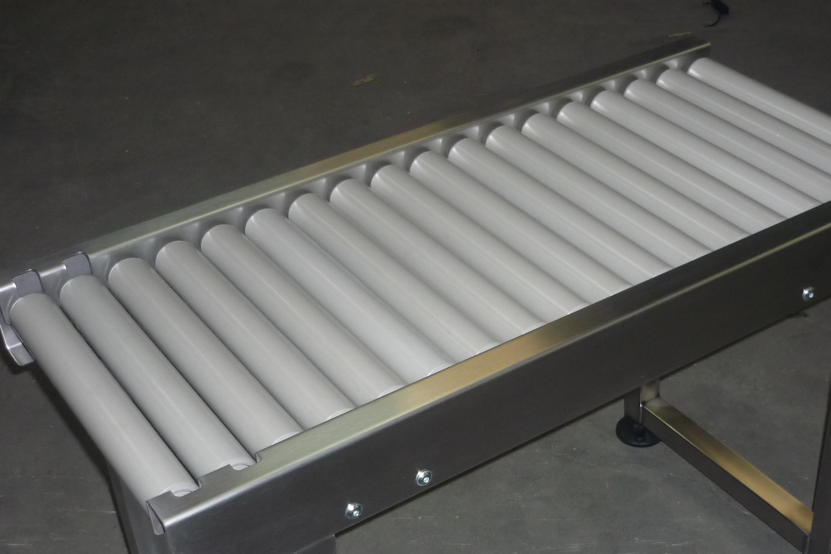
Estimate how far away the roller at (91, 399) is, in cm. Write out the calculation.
Edge pixels: (21, 298), (175, 494)
Actual span ≈ 24.0 cm
Span in pixels = √((175 − 21)² + (494 − 298)²) = 249 px
Focal length ≈ 1190 px
Depth = focal length × actual span ÷ span in pixels = 1190 × 24.0 ÷ 249 = 114.7 cm
